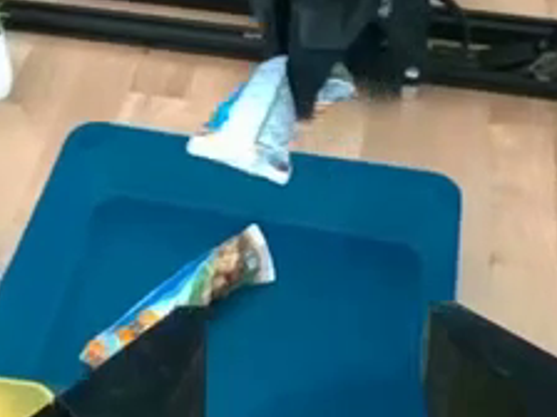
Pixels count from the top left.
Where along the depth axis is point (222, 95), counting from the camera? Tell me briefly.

The depth is 0.640m.

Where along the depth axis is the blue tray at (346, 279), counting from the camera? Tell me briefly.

The depth is 0.538m.

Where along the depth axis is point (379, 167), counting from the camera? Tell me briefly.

The depth is 0.512m.

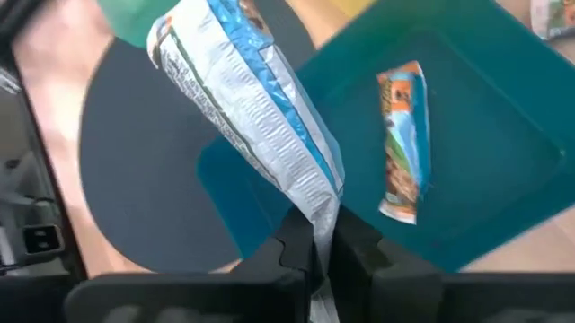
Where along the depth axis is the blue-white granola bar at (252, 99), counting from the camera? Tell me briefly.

The depth is 0.082m.

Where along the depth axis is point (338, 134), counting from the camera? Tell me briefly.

The depth is 0.280m.

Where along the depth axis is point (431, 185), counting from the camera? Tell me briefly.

The depth is 0.244m.

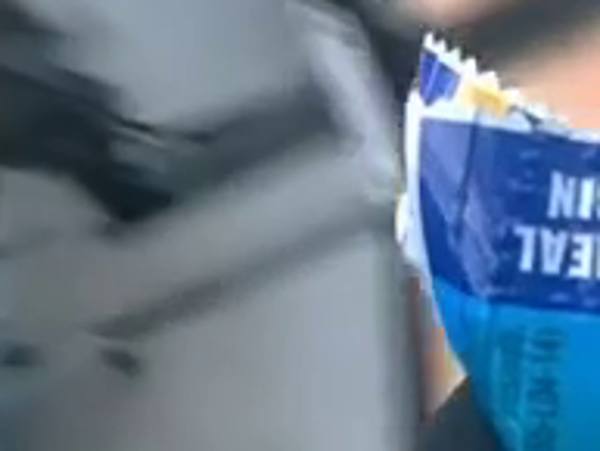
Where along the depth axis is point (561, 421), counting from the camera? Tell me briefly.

The depth is 0.072m.

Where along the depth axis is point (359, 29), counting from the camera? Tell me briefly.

The depth is 0.704m.

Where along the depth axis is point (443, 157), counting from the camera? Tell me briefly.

The depth is 0.077m.

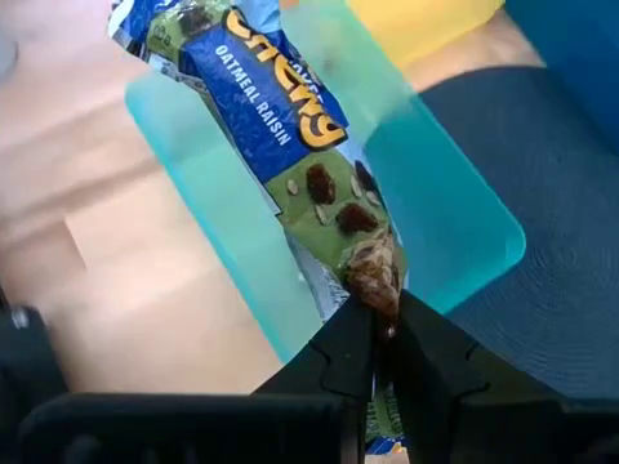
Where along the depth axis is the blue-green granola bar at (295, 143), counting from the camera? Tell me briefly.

The depth is 0.094m.

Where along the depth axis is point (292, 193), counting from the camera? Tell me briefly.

The depth is 0.095m.

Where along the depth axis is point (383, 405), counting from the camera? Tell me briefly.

The depth is 0.090m.

